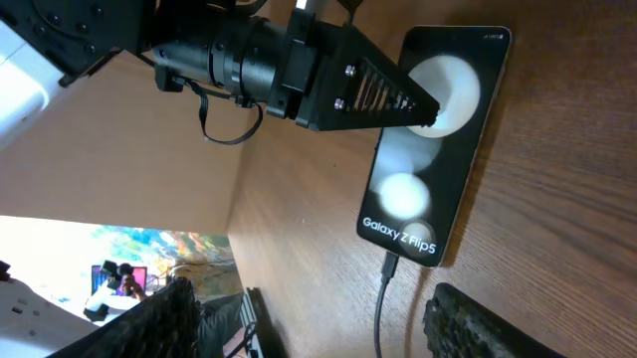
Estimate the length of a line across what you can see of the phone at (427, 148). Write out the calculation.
True span ≈ 17.2 cm
Opposite edges: (399, 254), (461, 27)
Span in the image = sqrt((461 - 399)^2 + (254 - 27)^2) = 235 px
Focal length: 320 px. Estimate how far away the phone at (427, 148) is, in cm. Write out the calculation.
Distance = focal length * true span / span in the image = 320 * 17.2 / 235 = 23.4 cm
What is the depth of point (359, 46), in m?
0.193
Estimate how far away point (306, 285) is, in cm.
41.9
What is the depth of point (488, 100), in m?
0.205
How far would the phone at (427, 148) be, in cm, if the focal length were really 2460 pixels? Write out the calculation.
Distance = focal length * true span / span in the image = 2460 * 17.2 / 235 = 180.1 cm
